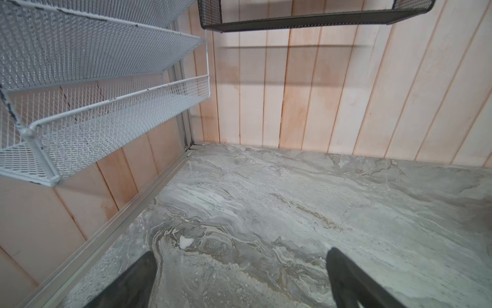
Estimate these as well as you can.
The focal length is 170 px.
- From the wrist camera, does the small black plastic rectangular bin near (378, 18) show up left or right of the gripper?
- Right.
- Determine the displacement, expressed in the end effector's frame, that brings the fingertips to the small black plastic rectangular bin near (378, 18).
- 22.3 centimetres right; 14.9 centimetres up; 28.4 centimetres forward.
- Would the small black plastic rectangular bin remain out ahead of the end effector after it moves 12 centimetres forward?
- Yep.
